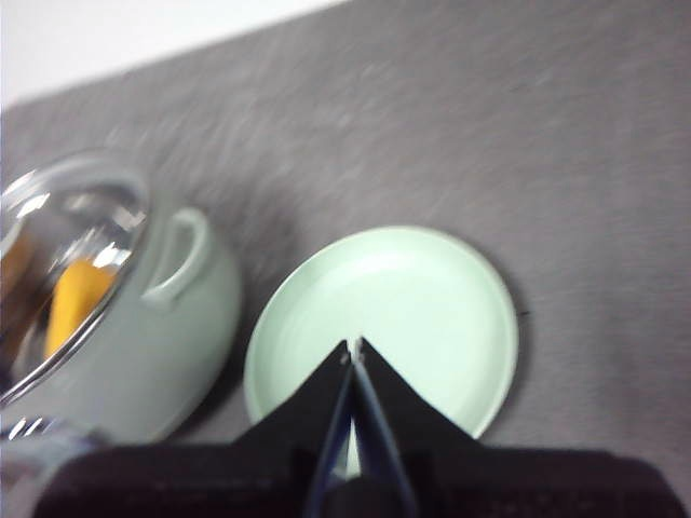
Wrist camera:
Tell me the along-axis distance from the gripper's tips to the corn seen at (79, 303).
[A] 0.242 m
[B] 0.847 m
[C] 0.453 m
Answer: A
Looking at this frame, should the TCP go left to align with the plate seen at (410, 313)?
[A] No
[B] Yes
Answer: A
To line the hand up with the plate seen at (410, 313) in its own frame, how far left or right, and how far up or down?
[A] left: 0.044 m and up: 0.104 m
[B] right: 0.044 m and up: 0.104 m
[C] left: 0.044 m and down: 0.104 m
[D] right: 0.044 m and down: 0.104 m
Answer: D
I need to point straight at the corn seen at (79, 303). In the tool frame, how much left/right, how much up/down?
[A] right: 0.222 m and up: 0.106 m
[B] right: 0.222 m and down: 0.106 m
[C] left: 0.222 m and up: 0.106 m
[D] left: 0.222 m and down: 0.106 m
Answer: D
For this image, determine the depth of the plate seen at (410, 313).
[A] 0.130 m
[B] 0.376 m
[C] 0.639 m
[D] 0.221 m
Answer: B
